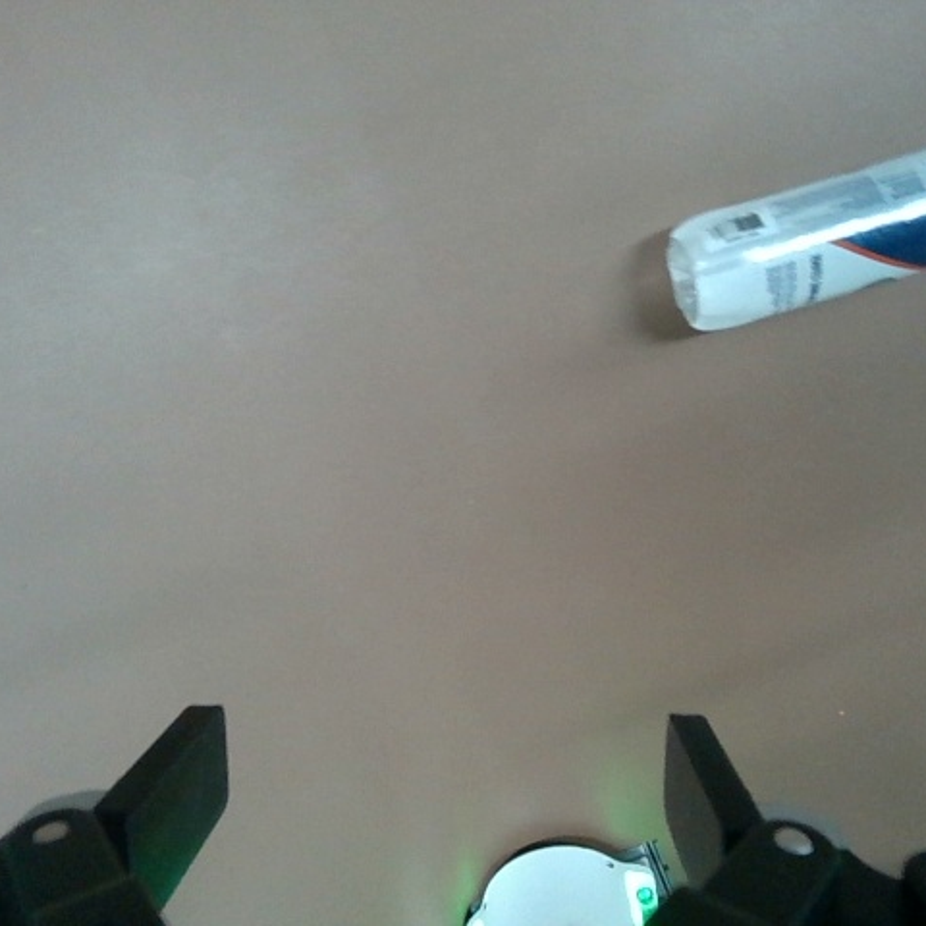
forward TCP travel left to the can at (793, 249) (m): 0.303
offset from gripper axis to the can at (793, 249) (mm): 191 to the right and 171 up
